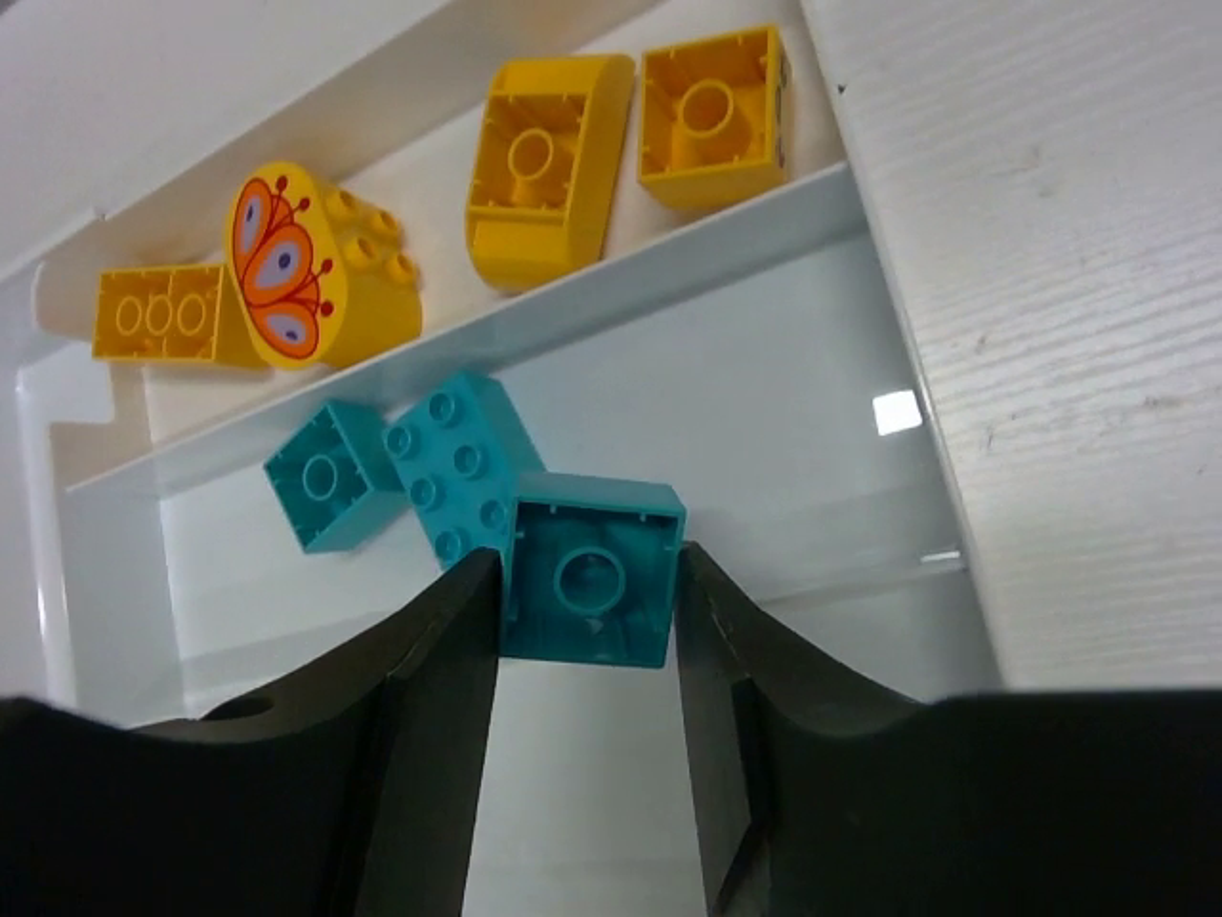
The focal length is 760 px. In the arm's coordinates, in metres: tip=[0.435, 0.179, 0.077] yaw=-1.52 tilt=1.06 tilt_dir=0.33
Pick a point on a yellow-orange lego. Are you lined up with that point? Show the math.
Yellow-orange lego: pixel (558, 113)
Where the gripper would land, going straight down: (588, 561)
Error right in the picture ≈ -0.017 m
Error up in the picture ≈ 0.110 m
Picture right, in the arm's axes = (cos(yaw), sin(yaw)) = (cos(-1.52), sin(-1.52)) = (0.051, -0.999)
Picture up, in the arm's axes = (-sin(yaw), cos(yaw)) = (0.999, 0.051)
Move = error right × picture right + error up × picture up = -0.017 × (0.051, -0.999) + 0.110 × (0.999, 0.051) = (0.109, 0.023) m
Goal = tip + move = (0.435, 0.179) + (0.109, 0.023) = (0.544, 0.202) m
Distance to move = √(0.109² + 0.023²) = 0.111 m
Lined up (within 0.02 m)? 0.111 ≥ 0.02, so no
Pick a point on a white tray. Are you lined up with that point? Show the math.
White tray: pixel (715, 362)
Where the gripper would land, going straight down: (588, 561)
Error right in the picture ≈ 0.012 m
Error up in the picture ≈ 0.048 m
Picture right, in the arm's axes = (cos(yaw), sin(yaw)) = (cos(-1.52), sin(-1.52)) = (0.051, -0.999)
Picture up, in the arm's axes = (-sin(yaw), cos(yaw)) = (0.999, 0.051)
Move = error right × picture right + error up × picture up = 0.012 × (0.051, -0.999) + 0.048 × (0.999, 0.051) = (0.049, -0.010) m
Goal = tip + move = (0.435, 0.179) + (0.049, -0.010) = (0.484, 0.169) m
Distance to move = √(0.049² + (-0.010)²) = 0.050 m
Lined up (within 0.02 m)? 0.050 ≥ 0.02, so no
